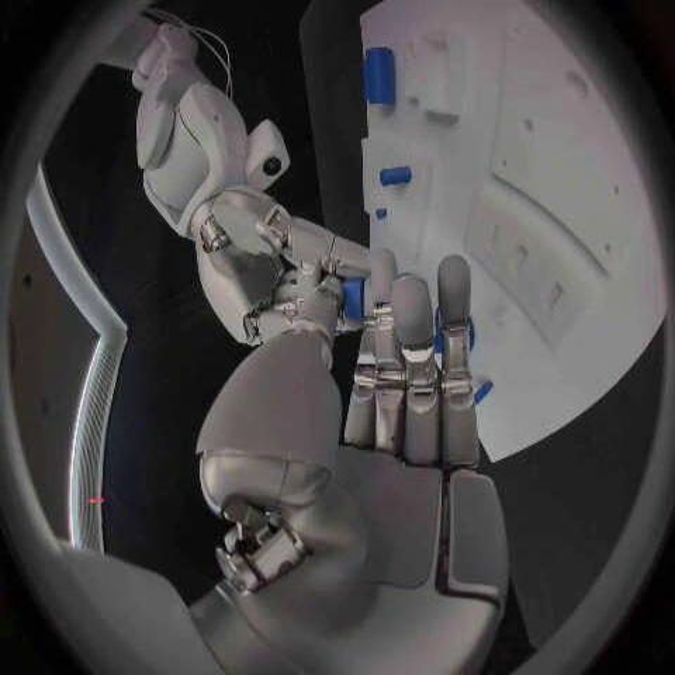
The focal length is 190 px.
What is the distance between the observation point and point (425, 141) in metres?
0.150

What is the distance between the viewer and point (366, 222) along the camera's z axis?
1.165ft

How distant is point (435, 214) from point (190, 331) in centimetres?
107.2

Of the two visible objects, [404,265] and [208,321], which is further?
[208,321]

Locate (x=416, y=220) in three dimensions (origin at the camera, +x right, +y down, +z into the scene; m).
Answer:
(0.089, -0.110, 0.202)

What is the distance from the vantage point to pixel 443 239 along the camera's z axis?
18.3 centimetres

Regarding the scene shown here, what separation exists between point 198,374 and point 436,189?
0.915m

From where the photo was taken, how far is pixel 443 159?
0.464ft

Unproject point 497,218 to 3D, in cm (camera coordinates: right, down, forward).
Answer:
(12.6, -7.7, 11.4)

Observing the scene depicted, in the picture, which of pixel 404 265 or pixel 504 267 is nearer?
pixel 504 267

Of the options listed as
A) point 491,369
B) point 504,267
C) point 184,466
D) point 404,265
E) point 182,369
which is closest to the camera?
point 504,267

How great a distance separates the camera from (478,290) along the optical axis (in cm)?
16.1

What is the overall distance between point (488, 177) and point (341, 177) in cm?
35.5

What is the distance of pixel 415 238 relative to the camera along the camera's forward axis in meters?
0.217

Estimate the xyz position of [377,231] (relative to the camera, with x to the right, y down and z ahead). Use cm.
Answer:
(5.9, -14.0, 29.7)

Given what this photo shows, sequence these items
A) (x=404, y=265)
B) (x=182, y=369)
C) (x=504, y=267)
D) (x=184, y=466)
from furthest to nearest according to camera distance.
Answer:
(x=182, y=369) > (x=184, y=466) > (x=404, y=265) > (x=504, y=267)

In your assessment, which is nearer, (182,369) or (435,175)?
(435,175)

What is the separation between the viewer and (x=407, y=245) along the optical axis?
239mm

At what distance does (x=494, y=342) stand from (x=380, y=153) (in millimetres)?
233

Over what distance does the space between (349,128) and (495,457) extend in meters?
0.485

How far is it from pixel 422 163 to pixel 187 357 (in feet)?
3.319

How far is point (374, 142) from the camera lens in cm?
21.1

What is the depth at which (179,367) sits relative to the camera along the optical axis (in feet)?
2.325
